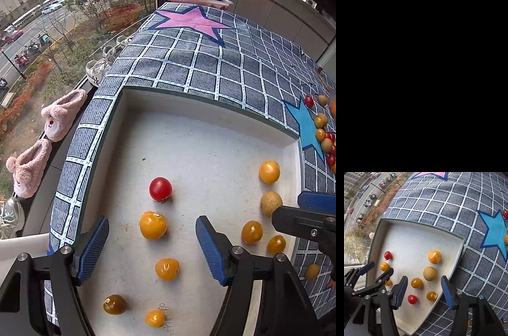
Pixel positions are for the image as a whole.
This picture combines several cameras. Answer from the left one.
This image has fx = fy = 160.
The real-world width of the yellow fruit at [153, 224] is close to 2.4 centimeters.
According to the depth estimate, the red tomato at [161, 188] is 13.4 centimeters from the camera.
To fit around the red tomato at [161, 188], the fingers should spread 2.1 centimeters.
